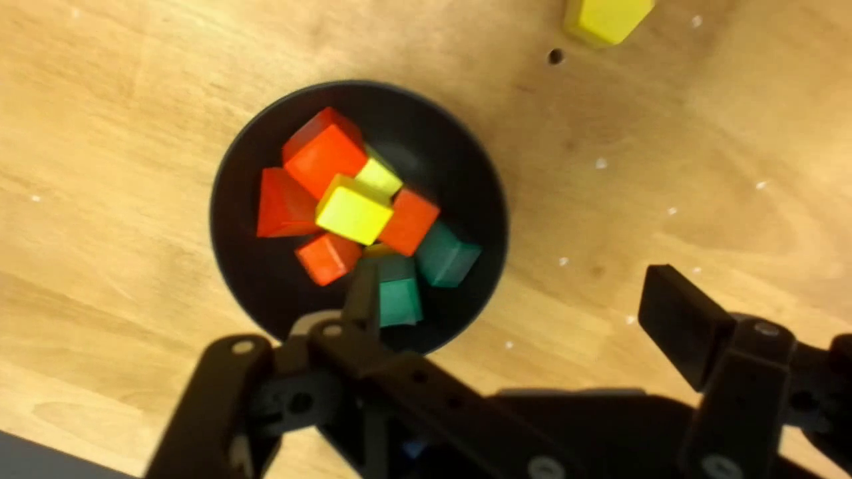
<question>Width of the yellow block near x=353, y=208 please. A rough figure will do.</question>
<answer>39 mm</answer>
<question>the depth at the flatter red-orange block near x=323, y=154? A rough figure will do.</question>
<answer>284 mm</answer>
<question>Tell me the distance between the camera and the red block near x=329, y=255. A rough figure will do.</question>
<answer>313 mm</answer>
